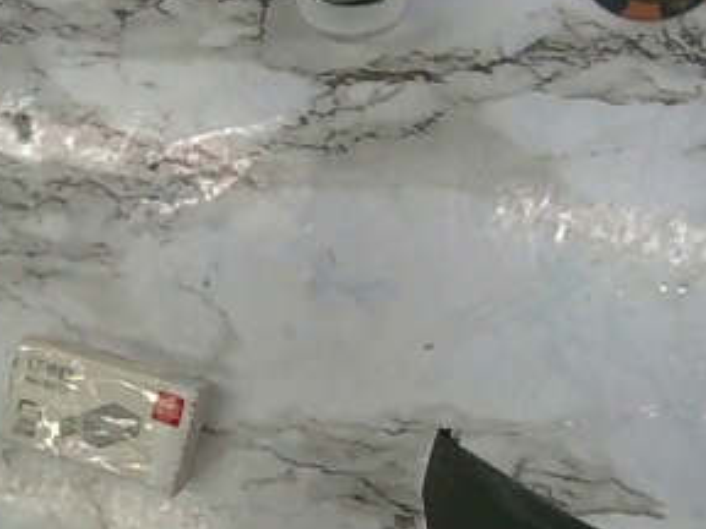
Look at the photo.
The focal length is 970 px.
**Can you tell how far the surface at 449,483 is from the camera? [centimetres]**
About 13.8 centimetres.

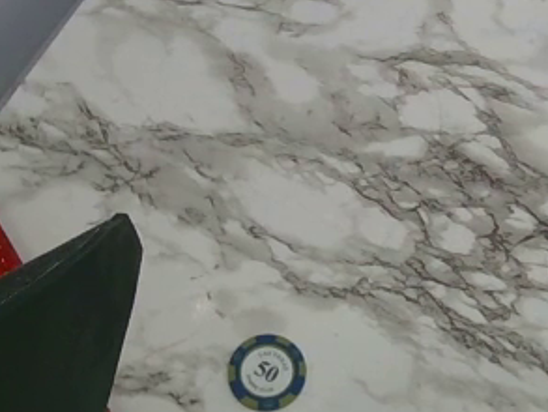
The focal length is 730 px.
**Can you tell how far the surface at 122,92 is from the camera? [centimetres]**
About 48.7 centimetres.

